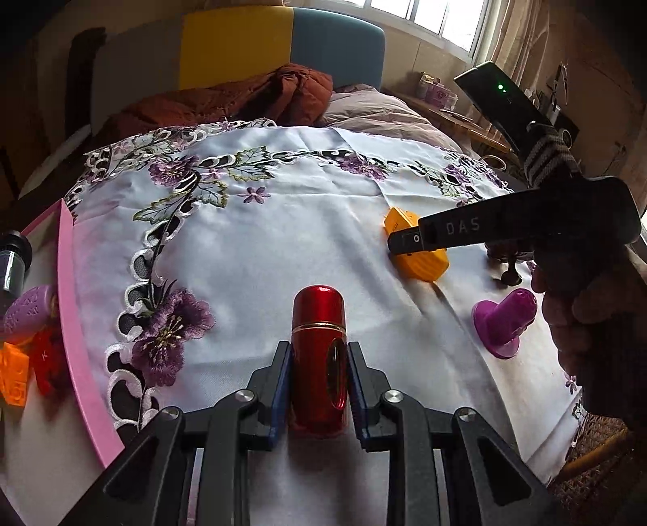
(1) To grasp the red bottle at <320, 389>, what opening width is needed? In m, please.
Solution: 0.023
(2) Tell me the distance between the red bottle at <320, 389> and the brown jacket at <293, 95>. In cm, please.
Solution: 62.9
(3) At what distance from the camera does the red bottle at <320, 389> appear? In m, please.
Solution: 0.094
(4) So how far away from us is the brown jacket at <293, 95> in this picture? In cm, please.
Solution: 47.6
